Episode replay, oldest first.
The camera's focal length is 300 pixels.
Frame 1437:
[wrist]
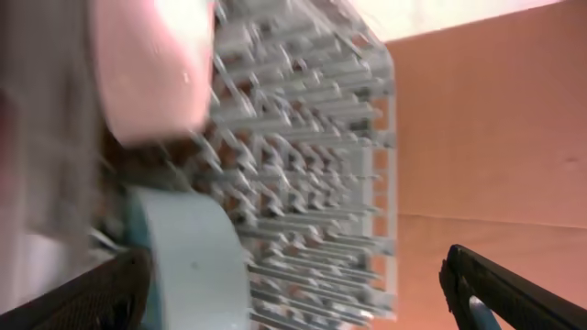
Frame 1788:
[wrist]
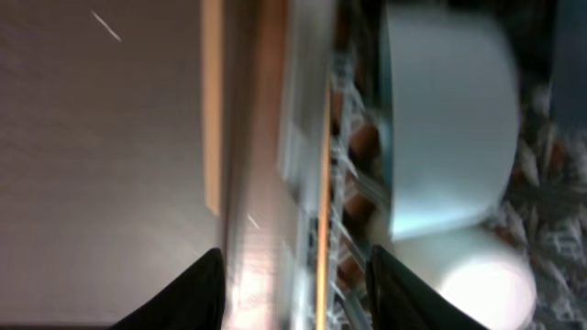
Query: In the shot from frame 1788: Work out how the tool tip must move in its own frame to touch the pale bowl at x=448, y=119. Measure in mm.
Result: 61 mm to the right; 39 mm up; 39 mm forward
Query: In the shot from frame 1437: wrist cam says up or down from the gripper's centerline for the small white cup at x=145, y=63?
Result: Up
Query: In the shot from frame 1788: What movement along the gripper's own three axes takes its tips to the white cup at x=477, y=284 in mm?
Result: 96 mm to the right; 49 mm down; 41 mm forward
